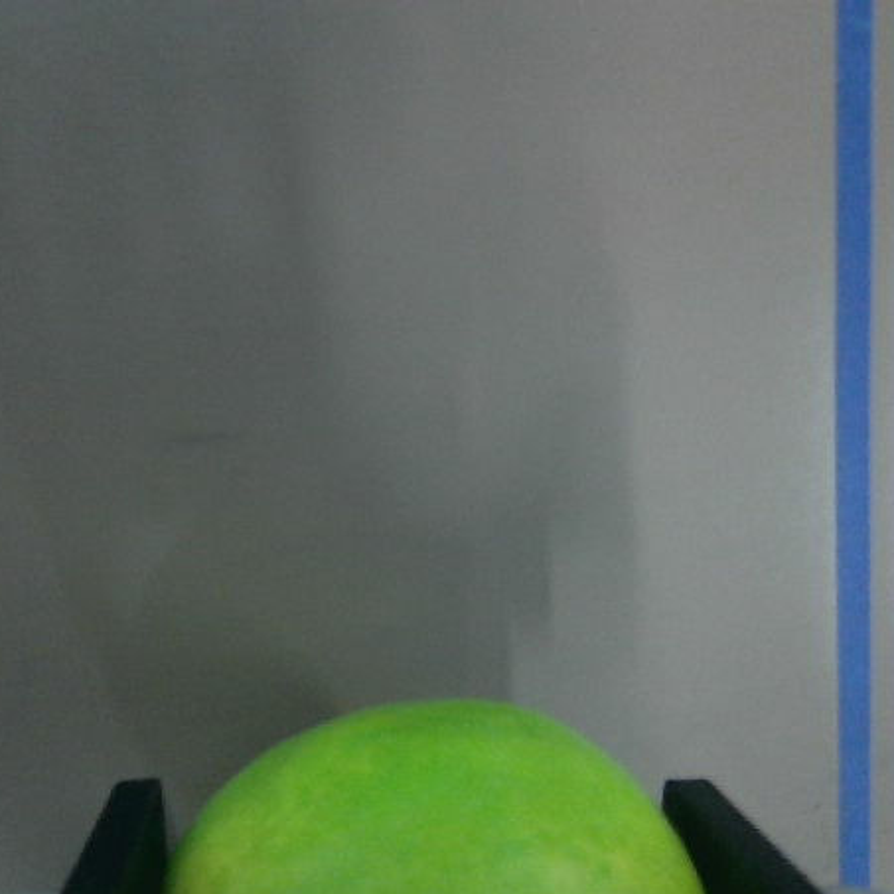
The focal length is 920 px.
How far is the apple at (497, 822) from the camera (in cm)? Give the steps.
Actual size ≈ 6.9 cm
Edges: (196, 822), (666, 822)
Apparent size = 666 − 196 = 470 px
Distance = focal length × actual size ÷ apparent size = 920 × 6.9 ÷ 470 = 13.5 cm
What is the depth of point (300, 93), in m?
0.154
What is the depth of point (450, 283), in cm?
16.8
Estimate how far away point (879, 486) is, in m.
0.212
